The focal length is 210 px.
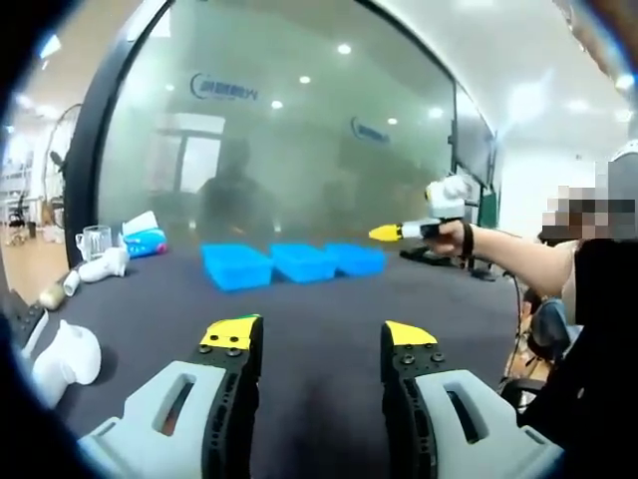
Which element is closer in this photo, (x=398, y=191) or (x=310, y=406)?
(x=310, y=406)

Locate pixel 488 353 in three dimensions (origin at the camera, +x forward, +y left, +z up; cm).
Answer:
(20.5, -24.3, -17.8)

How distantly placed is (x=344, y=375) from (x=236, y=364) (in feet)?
0.597

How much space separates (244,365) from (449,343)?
1.018ft

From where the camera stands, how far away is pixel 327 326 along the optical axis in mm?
309

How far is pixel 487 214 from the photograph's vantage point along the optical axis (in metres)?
1.133

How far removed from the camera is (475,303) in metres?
0.391

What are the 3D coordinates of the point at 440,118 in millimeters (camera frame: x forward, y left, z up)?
(1155, -797, 808)

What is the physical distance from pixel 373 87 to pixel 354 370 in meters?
1.077

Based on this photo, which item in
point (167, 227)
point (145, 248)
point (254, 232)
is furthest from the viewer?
point (254, 232)

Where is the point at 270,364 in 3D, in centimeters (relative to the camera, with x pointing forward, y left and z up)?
(20.4, 6.3, -15.0)

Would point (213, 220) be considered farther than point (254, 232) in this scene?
No

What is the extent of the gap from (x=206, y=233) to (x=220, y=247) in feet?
0.512

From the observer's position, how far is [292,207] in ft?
2.378

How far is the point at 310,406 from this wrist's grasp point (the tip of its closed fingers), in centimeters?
11.4

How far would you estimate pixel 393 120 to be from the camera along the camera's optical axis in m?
0.917

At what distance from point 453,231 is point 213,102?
2.439ft

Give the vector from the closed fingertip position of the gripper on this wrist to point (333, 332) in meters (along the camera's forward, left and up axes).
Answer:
(0.166, -0.014, -0.096)

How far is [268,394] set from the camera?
0.516ft

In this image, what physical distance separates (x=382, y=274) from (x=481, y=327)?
0.356 m

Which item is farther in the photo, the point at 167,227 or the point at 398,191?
the point at 398,191

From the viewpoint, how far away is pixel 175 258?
1.682 feet

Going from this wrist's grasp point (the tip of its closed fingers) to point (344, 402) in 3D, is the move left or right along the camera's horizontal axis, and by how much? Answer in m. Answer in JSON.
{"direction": "right", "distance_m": 0.021}

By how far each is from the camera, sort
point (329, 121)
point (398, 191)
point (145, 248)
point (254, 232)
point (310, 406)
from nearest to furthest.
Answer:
point (310, 406), point (145, 248), point (254, 232), point (329, 121), point (398, 191)

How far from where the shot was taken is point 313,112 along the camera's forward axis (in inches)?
27.62

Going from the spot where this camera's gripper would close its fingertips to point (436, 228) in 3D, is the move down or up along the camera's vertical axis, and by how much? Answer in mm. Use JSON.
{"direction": "up", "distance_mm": 62}

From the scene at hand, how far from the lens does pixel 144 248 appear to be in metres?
0.399
